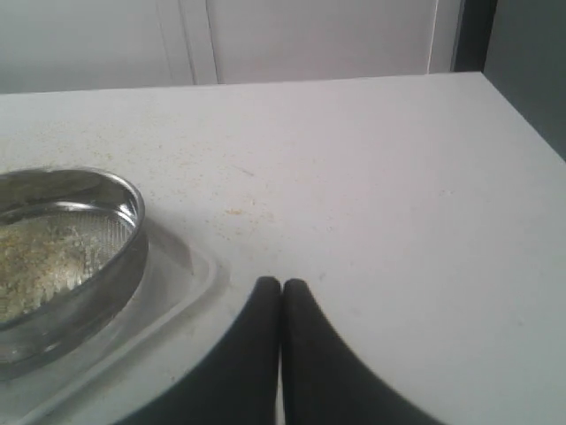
Q1. How far must the jaws travel forward to reach the level of the sieve seen at column 71, row 248 (mm)?
A1. 229

Q2. Is the sieve seen at column 71, row 248 on the gripper's right or left side?
A2. left

